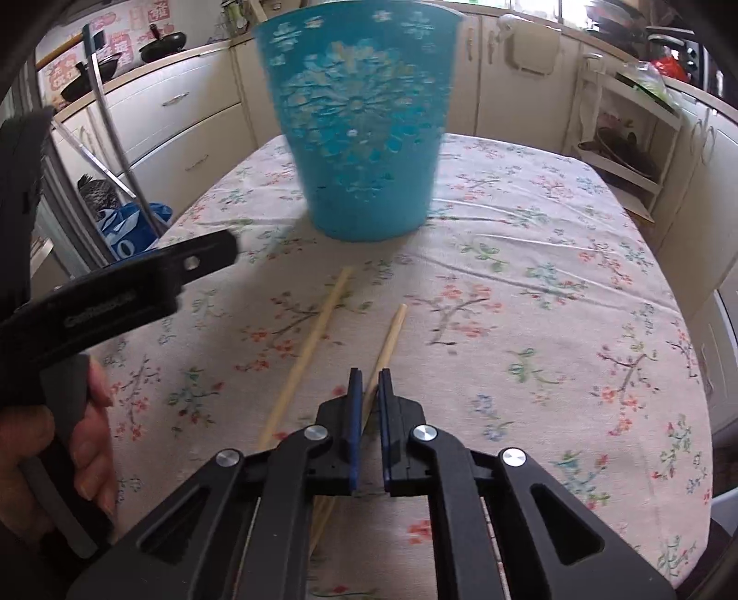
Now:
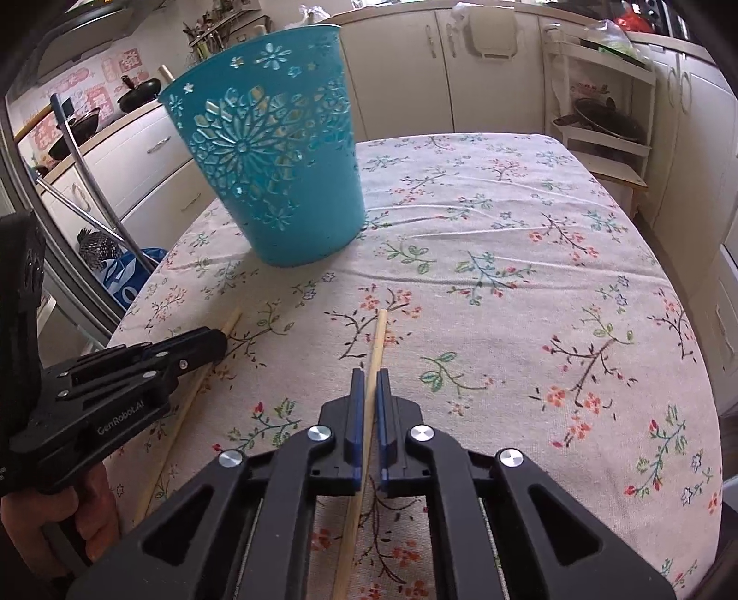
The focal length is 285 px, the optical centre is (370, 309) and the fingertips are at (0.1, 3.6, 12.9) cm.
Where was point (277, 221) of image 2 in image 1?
[363, 191]
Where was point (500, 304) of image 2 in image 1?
[564, 311]
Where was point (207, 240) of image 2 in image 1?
[244, 199]
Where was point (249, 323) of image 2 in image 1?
[314, 296]
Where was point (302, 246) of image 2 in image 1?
[379, 222]
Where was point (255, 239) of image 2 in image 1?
[326, 205]
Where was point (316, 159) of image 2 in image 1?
[422, 139]
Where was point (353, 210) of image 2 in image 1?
[426, 197]
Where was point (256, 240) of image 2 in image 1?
[327, 206]
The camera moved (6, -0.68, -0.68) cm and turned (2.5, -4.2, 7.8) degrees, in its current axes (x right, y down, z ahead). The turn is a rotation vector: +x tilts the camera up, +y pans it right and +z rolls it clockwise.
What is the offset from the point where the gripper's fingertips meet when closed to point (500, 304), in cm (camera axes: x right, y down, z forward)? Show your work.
Match in image 1: (564, 311)
Lens distortion: too large to triangulate
Estimated depth ≈ 14.6 cm
Right of the camera ≈ 7.2 cm
Down from the camera ≈ -0.3 cm
From the fingertips = (right, down, depth) - fingertips = (7.2, -0.3, 14.6) - (0.1, 3.6, 12.9) = (7.1, -3.9, 1.7) cm
Between the fingers? no
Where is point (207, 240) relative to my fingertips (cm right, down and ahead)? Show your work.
Match in image 1: (244, 199)
Lens distortion: too large to triangulate
Estimated depth ≈ 27.8 cm
Right of the camera ≈ -18.5 cm
Down from the camera ≈ -7.8 cm
From the fingertips = (right, down, depth) - fingertips = (-18.5, -7.8, 27.8) - (0.1, 3.6, 12.9) = (-18.6, -11.4, 14.9) cm
Between the fingers? no
